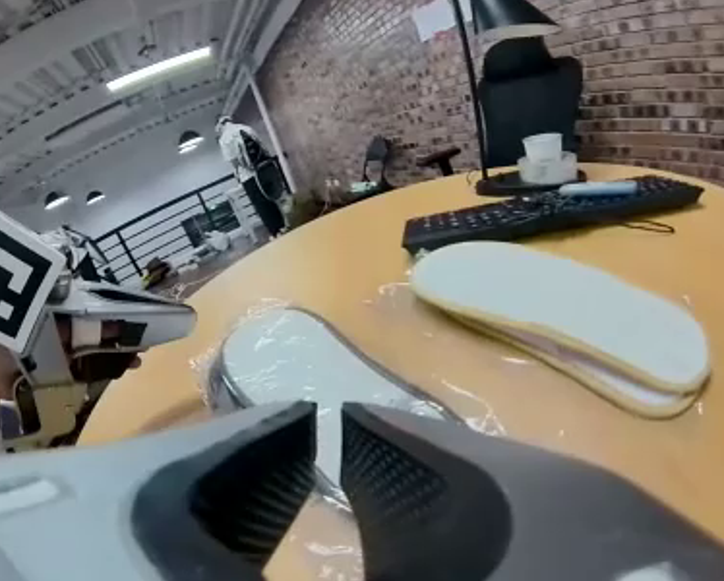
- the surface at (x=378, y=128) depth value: 2.370 m
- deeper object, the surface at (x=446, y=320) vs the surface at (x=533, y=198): The surface at (x=533, y=198)
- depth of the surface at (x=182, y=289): 2.931 m
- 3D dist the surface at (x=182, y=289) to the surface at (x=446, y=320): 3.369 m
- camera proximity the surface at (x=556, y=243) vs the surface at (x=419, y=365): The surface at (x=419, y=365)
